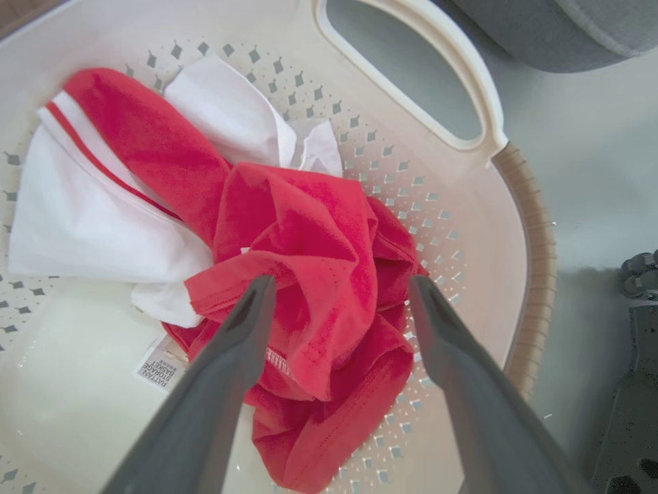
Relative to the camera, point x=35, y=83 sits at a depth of 0.130 metres.
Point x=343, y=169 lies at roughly 0.193 metres from the camera.
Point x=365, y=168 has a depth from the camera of 0.185 metres.
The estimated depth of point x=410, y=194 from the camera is 0.178 metres.
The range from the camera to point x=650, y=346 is 0.325 metres.
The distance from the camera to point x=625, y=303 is 0.403 metres.
